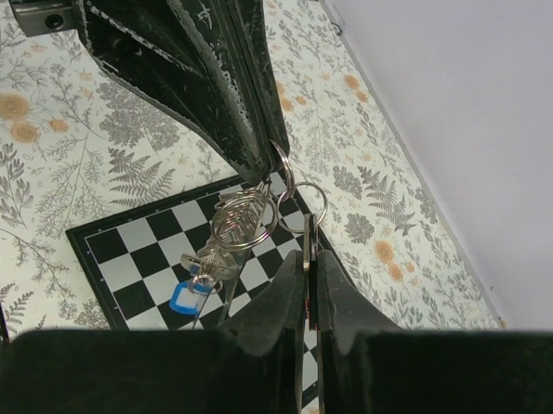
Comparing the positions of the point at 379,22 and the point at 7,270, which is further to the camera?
the point at 379,22

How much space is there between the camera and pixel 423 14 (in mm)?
752

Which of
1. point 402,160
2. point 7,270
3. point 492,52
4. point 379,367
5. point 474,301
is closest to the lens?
point 379,367

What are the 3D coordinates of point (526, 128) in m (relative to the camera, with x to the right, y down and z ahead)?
(0.420, -0.132, 0.636)

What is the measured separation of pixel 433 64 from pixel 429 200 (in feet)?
0.88

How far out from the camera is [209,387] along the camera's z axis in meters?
0.03

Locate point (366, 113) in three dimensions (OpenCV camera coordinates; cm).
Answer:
(18.9, -19.5, 82.6)

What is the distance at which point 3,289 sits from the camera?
44.1 centimetres

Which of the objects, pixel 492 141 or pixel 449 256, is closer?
pixel 492 141

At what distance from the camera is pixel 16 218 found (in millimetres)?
476

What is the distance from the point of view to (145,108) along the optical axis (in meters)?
0.61

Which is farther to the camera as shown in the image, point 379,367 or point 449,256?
point 449,256

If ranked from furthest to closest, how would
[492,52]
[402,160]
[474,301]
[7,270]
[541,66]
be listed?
[402,160] → [474,301] → [492,52] → [541,66] → [7,270]

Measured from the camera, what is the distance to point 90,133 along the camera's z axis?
0.56 meters

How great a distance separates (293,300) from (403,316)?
59.8cm

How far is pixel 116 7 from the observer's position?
13.8 centimetres

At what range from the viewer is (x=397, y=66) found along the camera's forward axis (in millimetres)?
831

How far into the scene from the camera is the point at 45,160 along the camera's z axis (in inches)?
20.39

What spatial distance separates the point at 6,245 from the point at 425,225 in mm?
648

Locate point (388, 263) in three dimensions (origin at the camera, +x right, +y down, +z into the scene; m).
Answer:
(0.193, 0.096, 0.672)

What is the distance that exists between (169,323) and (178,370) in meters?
0.47

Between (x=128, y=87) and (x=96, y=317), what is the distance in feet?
1.24

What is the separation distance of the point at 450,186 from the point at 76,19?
2.503 feet
